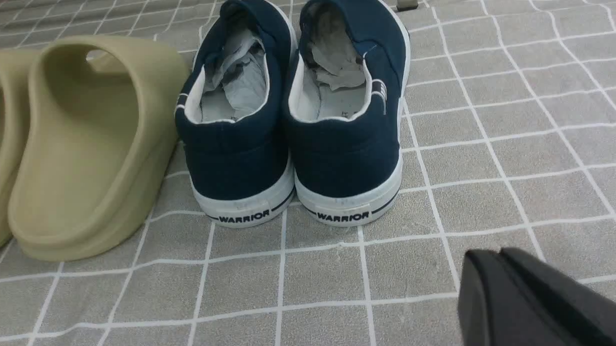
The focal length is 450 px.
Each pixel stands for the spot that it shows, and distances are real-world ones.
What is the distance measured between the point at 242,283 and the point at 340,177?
0.284 feet

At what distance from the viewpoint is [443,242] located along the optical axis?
27.0cm

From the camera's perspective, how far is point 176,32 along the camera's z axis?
0.523 metres

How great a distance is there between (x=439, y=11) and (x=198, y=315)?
1.245 ft

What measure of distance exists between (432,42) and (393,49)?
0.575 feet

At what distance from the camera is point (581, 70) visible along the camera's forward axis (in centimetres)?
36.7

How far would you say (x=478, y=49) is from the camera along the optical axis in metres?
0.408

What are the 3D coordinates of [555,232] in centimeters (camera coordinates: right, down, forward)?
(14.3, 3.4, 26.4)

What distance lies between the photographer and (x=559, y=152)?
0.307m

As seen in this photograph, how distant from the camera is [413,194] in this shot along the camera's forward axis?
29.9 cm

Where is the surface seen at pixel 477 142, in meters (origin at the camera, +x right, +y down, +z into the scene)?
(0.121, -0.022, 0.325)

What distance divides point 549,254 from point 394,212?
0.089m

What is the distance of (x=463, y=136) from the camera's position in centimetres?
33.2

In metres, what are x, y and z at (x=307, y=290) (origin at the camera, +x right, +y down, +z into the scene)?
(-0.001, 0.068, 0.260)

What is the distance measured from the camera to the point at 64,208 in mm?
311

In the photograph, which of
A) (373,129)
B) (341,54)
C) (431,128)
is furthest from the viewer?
(431,128)

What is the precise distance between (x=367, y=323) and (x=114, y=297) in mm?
154

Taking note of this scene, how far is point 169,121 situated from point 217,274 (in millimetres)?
144

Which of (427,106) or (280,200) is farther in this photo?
(427,106)

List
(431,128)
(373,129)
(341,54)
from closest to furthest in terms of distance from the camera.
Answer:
(373,129)
(341,54)
(431,128)

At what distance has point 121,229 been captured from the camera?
11.82 inches

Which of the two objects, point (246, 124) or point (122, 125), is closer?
point (246, 124)
